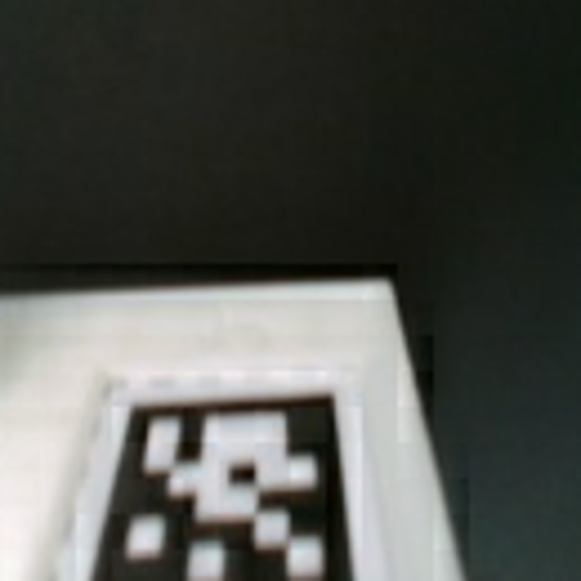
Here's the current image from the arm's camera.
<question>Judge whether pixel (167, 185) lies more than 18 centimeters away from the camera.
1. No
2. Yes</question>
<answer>1.</answer>
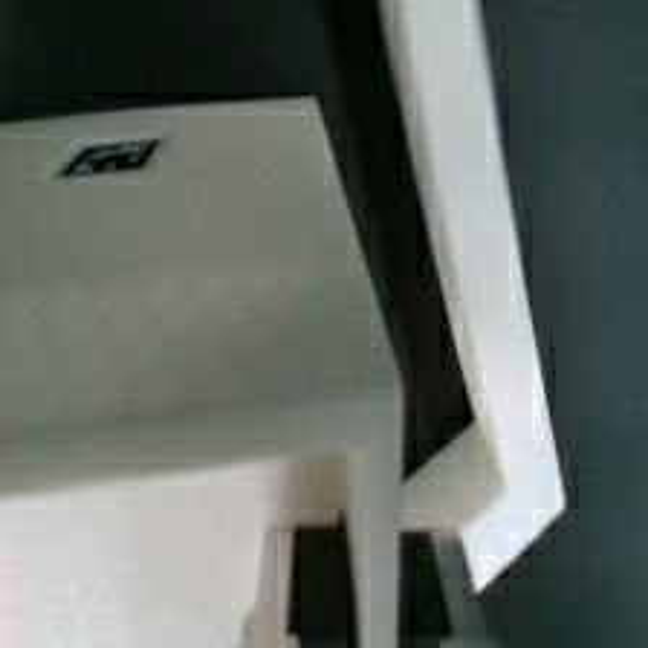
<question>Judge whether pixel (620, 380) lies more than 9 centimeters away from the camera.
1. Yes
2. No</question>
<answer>1.</answer>
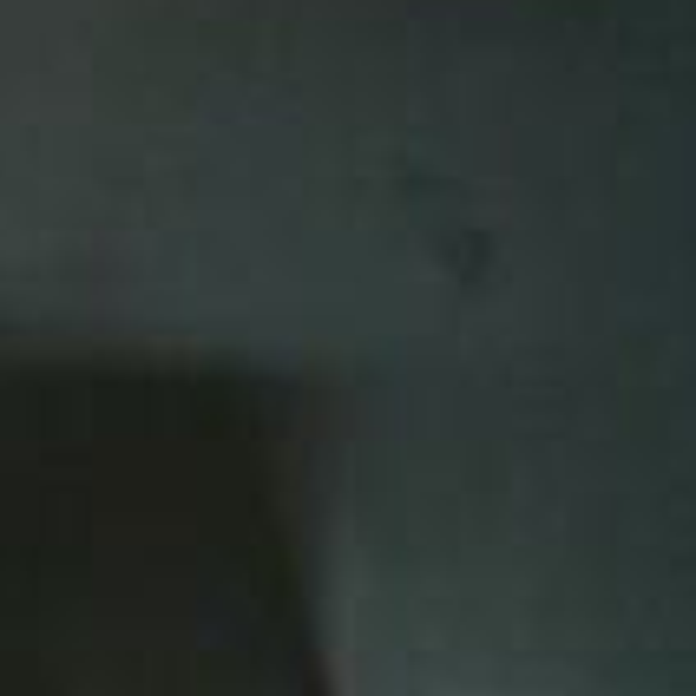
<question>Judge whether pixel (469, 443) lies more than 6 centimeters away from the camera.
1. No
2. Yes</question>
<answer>2.</answer>
